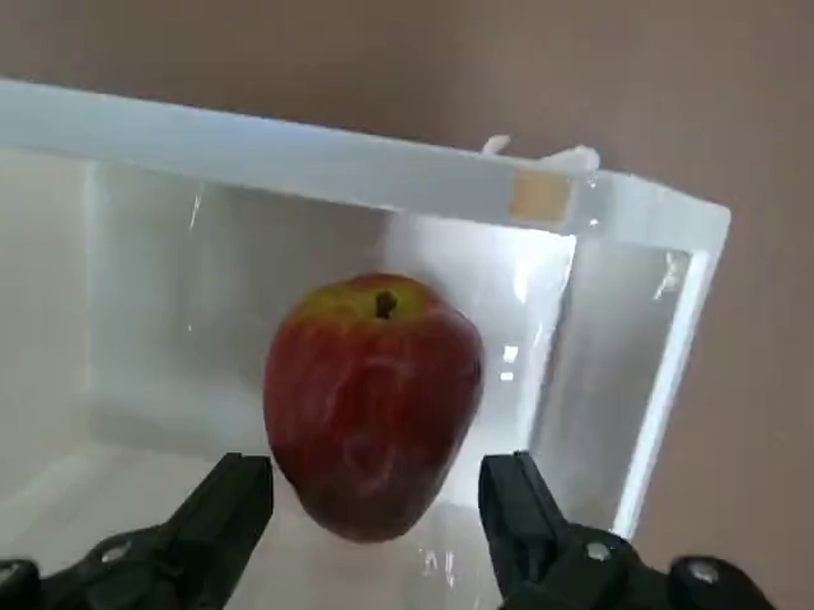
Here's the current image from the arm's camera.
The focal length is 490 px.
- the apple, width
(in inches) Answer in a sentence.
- The span of the apple from edge to edge is 2.5 inches.
